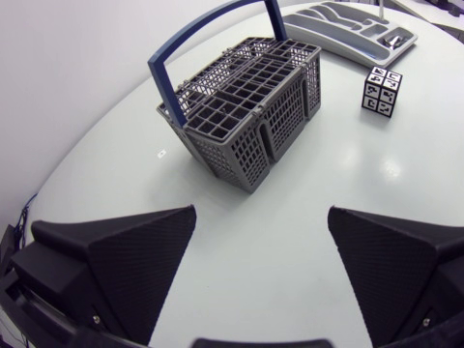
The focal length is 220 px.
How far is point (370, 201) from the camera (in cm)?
26.4
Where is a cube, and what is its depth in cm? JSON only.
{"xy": [383, 81], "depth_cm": 31.0}
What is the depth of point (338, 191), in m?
0.284
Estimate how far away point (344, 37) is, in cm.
48.8
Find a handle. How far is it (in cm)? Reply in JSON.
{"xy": [161, 54], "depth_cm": 18.2}
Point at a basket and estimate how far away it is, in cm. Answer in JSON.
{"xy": [247, 101], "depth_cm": 24.4}
